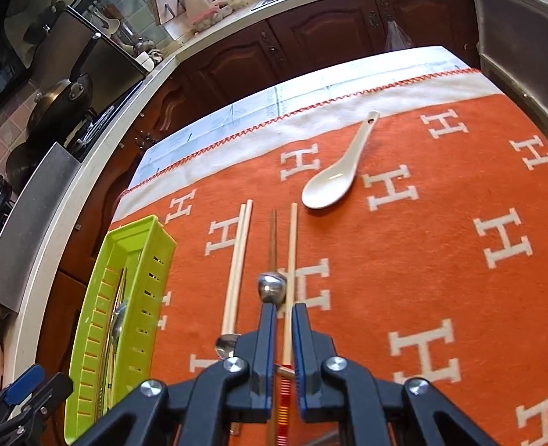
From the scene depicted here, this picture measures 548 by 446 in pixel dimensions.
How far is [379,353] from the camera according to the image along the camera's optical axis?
157 mm

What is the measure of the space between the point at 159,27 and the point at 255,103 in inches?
33.17

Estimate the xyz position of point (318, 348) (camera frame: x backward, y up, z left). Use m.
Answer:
(-0.084, -0.043, -0.015)

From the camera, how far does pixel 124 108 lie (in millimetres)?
591

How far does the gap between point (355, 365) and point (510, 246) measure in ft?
0.58

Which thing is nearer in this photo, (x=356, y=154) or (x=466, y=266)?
(x=466, y=266)

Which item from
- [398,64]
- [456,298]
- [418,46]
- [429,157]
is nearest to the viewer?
[456,298]

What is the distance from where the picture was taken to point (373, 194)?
231mm

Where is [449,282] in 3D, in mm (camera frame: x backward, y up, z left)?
(-160, -41, -127)

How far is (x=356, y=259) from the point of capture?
20.5 cm

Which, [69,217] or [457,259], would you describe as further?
[69,217]

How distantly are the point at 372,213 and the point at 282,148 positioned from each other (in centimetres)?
15.2

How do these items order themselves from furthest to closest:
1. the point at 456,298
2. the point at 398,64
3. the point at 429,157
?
the point at 398,64
the point at 429,157
the point at 456,298

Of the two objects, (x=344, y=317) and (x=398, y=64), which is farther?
(x=398, y=64)

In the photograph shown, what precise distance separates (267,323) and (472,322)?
0.475 ft

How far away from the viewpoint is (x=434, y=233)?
0.609 ft

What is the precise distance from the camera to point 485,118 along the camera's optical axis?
0.717 ft

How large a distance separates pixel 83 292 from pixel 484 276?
58.4cm

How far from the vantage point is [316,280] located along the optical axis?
0.21 metres

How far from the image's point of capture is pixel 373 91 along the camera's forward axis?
0.32m

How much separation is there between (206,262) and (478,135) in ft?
1.06

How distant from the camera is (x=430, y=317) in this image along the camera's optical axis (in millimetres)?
154

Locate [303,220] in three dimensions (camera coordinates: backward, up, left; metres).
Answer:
(-0.249, 0.003, -0.028)
